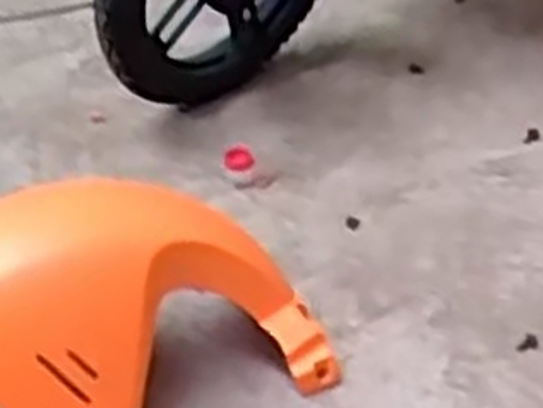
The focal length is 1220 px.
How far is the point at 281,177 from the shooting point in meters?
1.375

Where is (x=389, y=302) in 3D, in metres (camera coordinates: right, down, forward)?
(0.109, 0.092, 1.145)

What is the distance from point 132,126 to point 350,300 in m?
0.462

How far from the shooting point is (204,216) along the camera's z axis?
1018 millimetres

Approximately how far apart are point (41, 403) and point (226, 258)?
0.631 ft

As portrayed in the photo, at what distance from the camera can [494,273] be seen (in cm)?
117.4

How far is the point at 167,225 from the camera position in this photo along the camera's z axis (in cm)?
97.4

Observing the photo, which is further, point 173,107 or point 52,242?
point 173,107

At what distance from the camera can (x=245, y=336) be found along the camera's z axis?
108.1cm

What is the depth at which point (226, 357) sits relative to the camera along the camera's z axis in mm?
1077

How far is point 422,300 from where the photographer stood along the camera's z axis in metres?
1.138

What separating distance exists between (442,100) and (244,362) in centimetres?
57.4

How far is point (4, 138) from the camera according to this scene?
59.12 inches

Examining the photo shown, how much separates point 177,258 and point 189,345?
148 mm

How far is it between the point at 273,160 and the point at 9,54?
0.532 metres

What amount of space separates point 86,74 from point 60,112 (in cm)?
10.3

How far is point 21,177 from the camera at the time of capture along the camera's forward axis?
4.656ft

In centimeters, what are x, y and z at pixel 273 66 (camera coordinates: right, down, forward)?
(0.2, -17.5, 154.7)

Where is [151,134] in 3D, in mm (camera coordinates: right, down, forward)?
(-147, -85, 1487)
